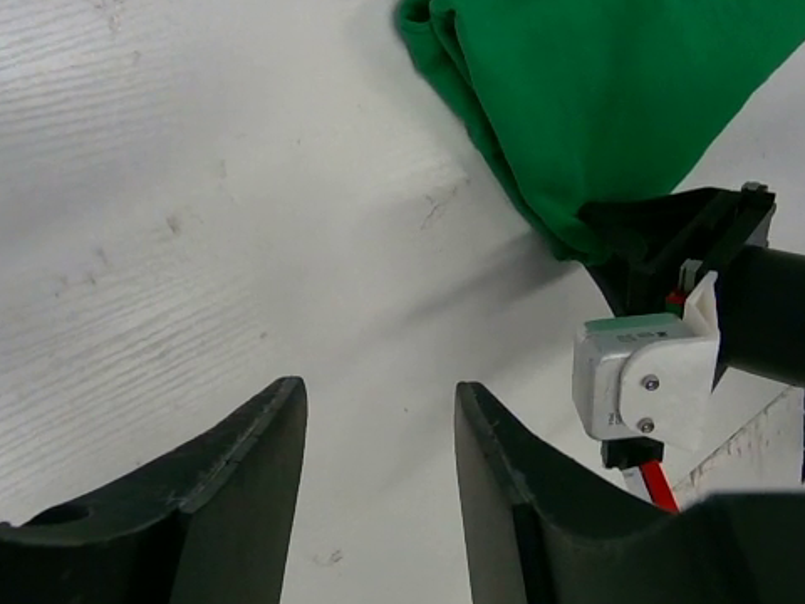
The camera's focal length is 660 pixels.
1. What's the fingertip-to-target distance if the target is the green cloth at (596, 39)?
25.9 centimeters
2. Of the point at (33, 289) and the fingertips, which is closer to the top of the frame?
the point at (33, 289)
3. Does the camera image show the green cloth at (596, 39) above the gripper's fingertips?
yes
